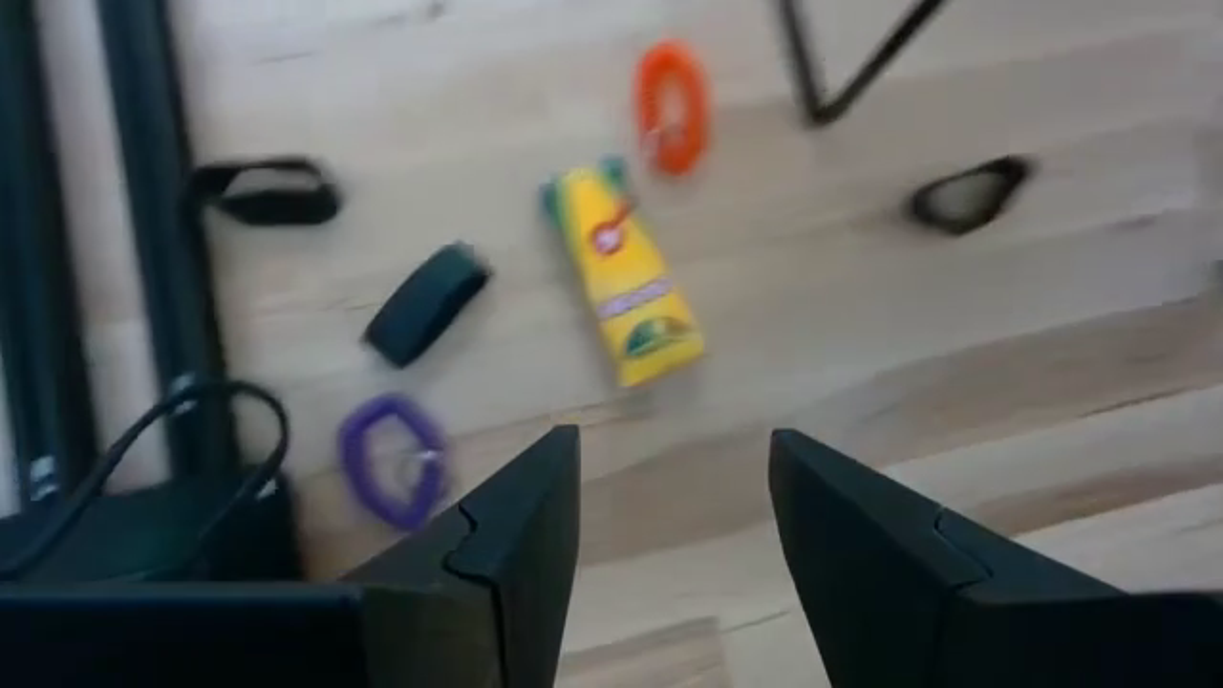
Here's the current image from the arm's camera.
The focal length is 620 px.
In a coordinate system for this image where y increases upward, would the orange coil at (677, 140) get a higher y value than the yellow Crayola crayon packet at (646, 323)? yes
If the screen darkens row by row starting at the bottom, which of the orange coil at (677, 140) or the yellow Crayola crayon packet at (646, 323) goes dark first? the yellow Crayola crayon packet
